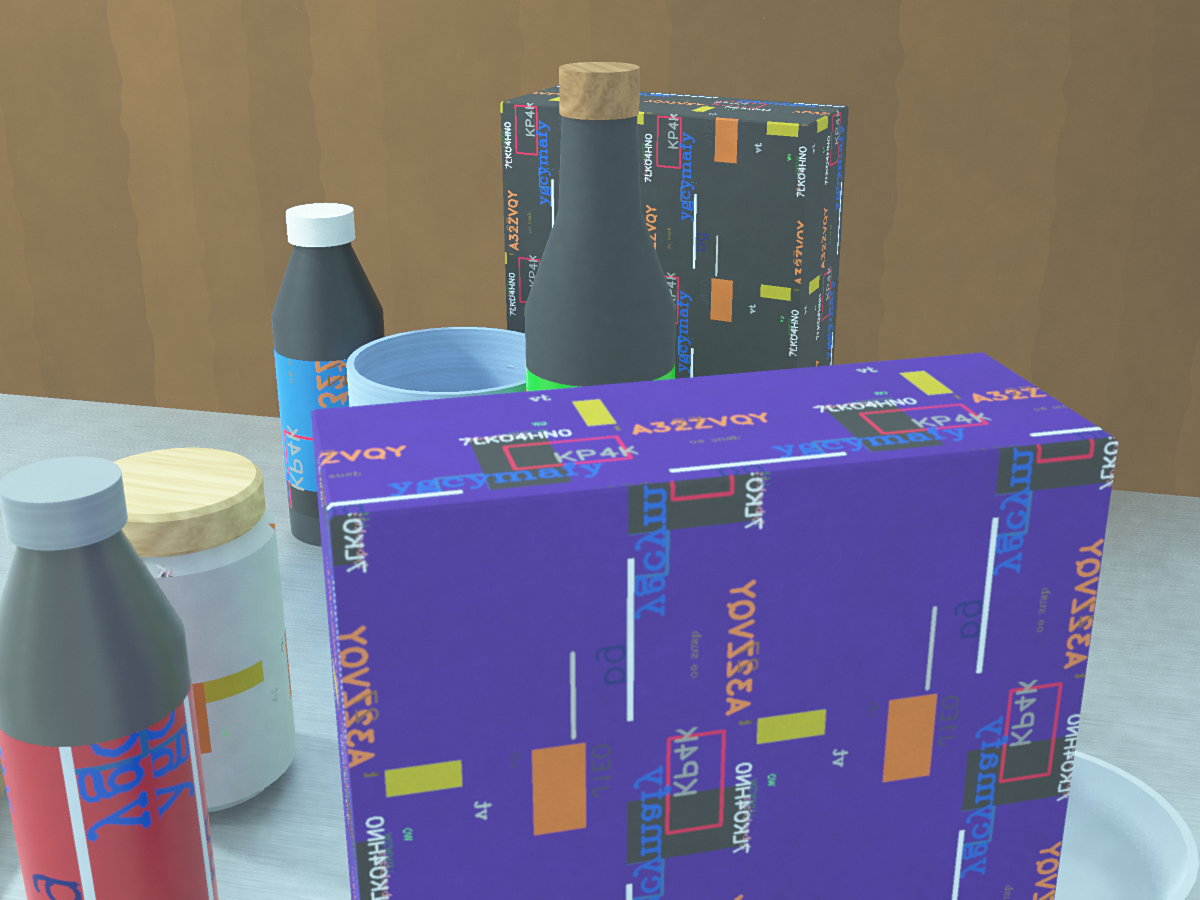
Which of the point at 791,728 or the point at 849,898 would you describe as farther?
the point at 849,898

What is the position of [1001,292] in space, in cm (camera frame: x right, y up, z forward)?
(26.7, 10.5, 97.6)

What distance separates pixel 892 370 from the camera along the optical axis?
0.342 m

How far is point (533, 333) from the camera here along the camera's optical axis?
1.873 feet

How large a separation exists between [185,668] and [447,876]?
0.127 metres

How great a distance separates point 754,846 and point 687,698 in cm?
4.3

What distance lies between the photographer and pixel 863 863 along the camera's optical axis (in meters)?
0.328

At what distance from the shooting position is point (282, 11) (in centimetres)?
102.1

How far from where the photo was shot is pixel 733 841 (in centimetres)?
31.7

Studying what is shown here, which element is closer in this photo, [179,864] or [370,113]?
[179,864]

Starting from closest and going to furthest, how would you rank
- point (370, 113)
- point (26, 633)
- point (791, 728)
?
point (791, 728) → point (26, 633) → point (370, 113)

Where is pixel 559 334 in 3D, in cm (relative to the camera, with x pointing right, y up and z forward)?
(-1.5, 4.4, 56.0)

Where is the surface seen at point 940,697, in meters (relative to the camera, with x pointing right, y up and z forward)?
(0.073, -0.053, 0.316)

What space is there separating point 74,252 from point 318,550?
0.552 m

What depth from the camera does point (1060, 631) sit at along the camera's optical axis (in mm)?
317

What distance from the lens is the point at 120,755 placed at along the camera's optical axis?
38.1 cm

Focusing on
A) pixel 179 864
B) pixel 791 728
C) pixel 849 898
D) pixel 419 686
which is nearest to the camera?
pixel 419 686

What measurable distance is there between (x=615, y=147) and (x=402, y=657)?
308 millimetres

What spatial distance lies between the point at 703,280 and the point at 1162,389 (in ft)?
1.488

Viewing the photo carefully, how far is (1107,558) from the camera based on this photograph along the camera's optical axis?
68.3 centimetres

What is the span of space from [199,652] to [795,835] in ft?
0.763

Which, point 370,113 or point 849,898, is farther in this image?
point 370,113

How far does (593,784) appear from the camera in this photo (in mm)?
303
